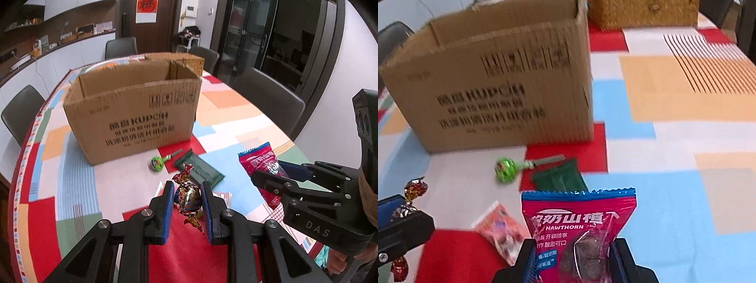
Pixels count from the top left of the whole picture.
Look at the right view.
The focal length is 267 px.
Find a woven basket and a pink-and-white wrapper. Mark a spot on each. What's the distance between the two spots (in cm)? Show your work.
Woven basket: pixel (642, 3), depth: about 48.1 cm
Pink-and-white wrapper: pixel (501, 234), depth: about 23.4 cm
Gap across the image: about 48.0 cm
Depth gap = 48.1 - 23.4 = 24.7 cm
Straight-line distance = sqrt(gap across the image^2 + depth gap^2) = sqrt(48.0^2 + 24.7^2) = 54.0 cm
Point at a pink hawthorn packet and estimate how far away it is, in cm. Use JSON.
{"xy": [580, 257], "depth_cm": 10.9}
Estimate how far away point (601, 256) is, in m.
0.11
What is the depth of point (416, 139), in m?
0.37
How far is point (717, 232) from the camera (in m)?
0.22
